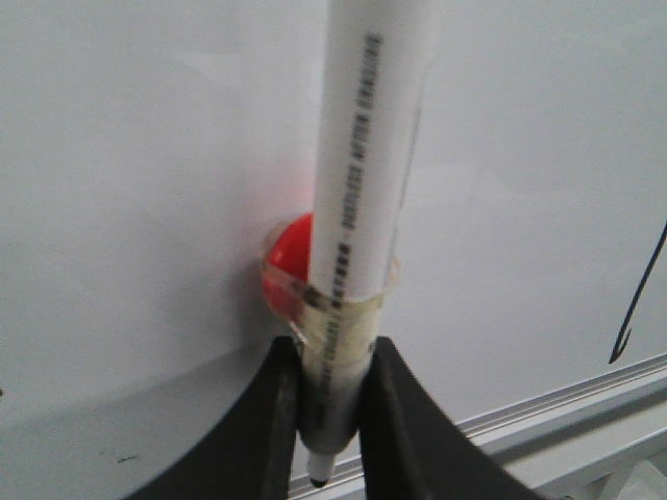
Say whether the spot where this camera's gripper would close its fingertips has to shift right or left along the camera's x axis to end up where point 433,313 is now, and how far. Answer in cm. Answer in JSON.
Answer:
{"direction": "right", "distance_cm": 2.9}

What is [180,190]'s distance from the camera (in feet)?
0.33

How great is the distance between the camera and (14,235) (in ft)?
0.30

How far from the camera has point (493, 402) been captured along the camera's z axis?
0.610 feet

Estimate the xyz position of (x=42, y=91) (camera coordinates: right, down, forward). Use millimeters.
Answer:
(-47, -22, 84)

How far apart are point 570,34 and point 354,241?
0.258ft

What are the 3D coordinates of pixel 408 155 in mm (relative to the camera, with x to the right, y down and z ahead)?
(11, -11, 80)

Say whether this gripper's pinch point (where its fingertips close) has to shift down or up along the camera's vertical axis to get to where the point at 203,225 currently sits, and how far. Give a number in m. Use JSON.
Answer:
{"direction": "up", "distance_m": 0.034}

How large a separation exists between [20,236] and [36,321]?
1.9 cm

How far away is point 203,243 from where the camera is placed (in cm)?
10.8

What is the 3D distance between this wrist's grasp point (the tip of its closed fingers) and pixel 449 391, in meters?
0.07

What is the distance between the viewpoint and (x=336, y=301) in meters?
0.09

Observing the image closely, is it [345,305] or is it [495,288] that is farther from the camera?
[495,288]

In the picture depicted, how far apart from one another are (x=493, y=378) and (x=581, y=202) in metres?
0.07

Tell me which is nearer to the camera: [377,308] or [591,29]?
[377,308]

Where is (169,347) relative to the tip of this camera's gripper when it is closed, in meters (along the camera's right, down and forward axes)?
(-0.037, -0.006, 0.002)

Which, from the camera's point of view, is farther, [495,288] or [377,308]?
[495,288]

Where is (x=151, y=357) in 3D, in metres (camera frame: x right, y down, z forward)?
(-0.041, 0.029, 0.117)

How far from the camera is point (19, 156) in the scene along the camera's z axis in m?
0.09

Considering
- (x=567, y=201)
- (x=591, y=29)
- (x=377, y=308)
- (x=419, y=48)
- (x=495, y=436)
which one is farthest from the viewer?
(x=495, y=436)

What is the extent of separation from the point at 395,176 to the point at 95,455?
0.10 m

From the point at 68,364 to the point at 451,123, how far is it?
0.325 ft

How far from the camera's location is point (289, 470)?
7.8 cm

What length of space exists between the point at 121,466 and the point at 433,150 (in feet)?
0.36

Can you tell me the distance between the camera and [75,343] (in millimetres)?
108

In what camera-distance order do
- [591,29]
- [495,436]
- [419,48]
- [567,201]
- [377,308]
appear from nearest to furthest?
[419,48] → [377,308] → [591,29] → [567,201] → [495,436]

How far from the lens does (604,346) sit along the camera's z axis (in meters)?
0.20
